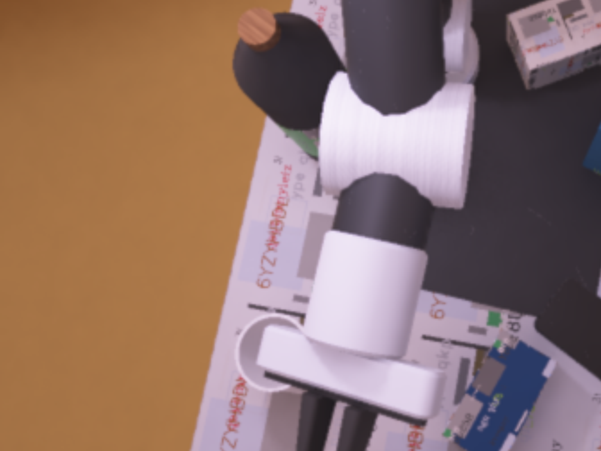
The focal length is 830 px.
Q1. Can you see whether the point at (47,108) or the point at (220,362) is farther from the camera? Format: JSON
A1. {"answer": "point at (47,108)"}

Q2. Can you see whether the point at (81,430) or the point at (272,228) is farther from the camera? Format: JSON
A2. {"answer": "point at (81,430)"}

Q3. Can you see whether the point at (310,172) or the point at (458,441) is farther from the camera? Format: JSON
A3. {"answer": "point at (310,172)"}

